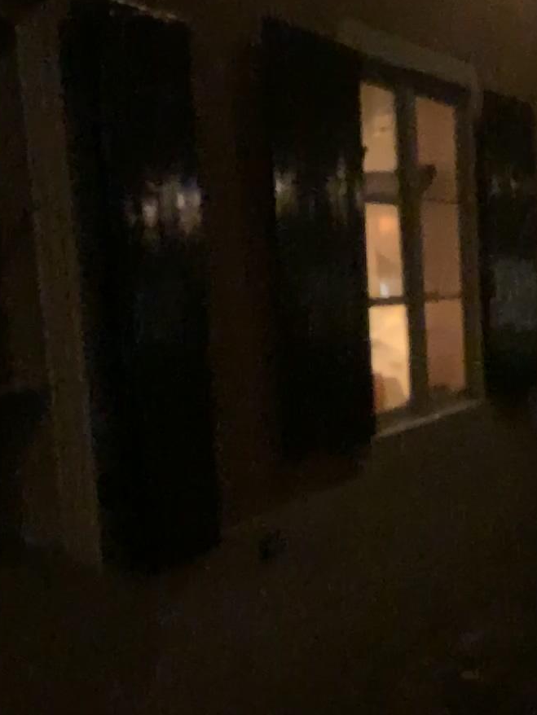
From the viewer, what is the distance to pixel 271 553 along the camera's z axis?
14.4 ft

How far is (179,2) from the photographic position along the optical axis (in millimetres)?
4052

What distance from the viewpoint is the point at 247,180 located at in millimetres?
4369

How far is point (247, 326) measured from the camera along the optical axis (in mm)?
4322

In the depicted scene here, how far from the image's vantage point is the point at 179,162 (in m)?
3.67
